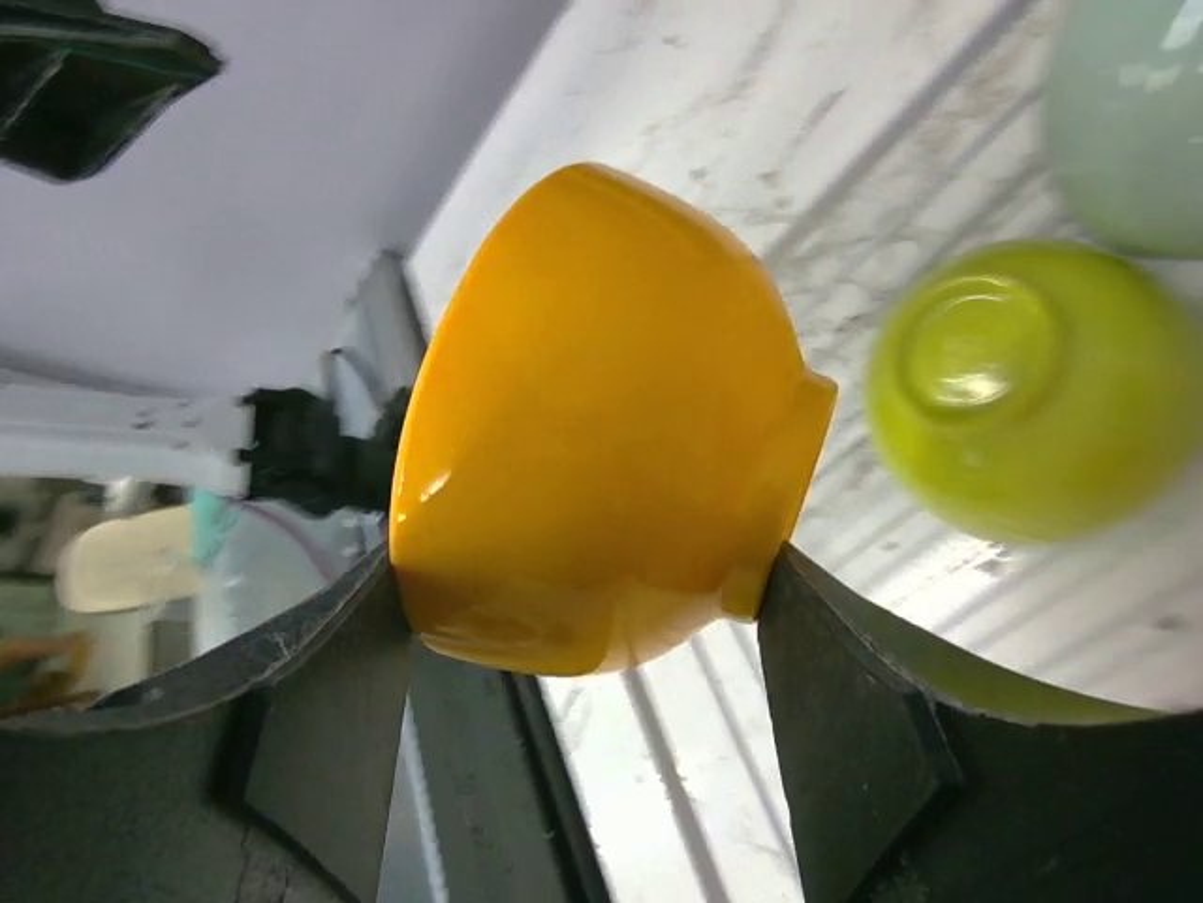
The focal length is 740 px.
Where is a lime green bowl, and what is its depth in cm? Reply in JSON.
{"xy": [1034, 390], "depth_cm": 22.0}
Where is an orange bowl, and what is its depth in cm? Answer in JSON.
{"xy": [621, 414], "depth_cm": 11.6}
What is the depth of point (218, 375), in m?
0.875
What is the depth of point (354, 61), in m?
0.673
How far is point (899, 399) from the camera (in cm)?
25.1
